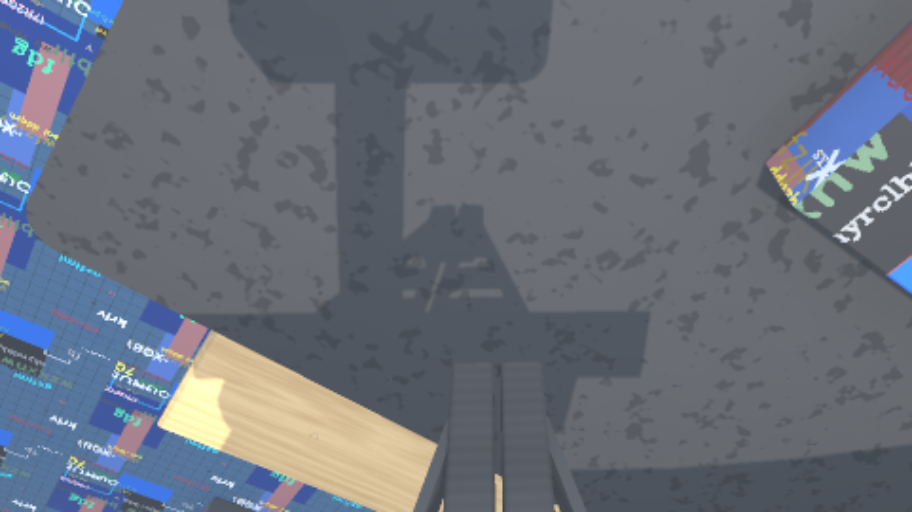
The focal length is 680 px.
<question>Left/right offset of the spot at pixel (273, 247) with respect to the end effector, in m?</question>
<answer>left by 0.073</answer>
<question>if the hand moves 0.07 m straight ahead, does it still fall short of the spot at pixel (273, 247)</question>
<answer>yes</answer>
